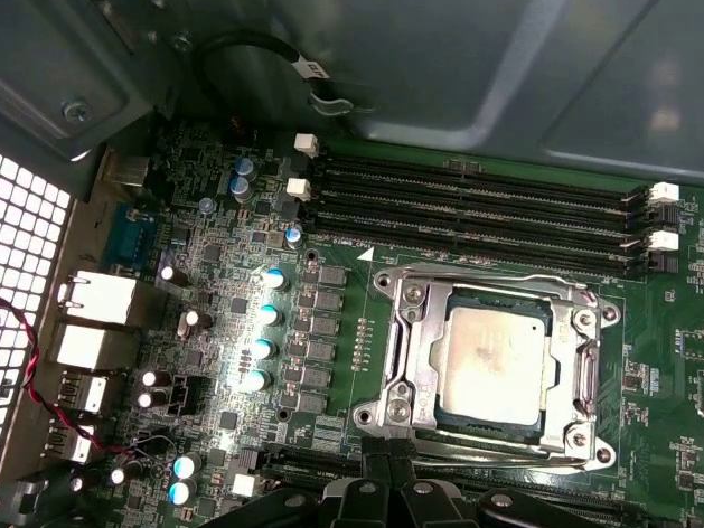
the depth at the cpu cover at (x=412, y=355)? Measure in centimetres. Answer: 17.5 centimetres.
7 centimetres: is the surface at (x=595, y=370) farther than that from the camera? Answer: Yes.
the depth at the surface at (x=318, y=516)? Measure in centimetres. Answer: 9.5 centimetres.
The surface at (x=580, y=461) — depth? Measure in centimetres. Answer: 16.7 centimetres.
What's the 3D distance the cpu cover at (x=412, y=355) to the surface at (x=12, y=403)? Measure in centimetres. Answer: 14.0 centimetres.
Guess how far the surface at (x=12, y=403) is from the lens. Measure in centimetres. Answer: 14.5 centimetres.
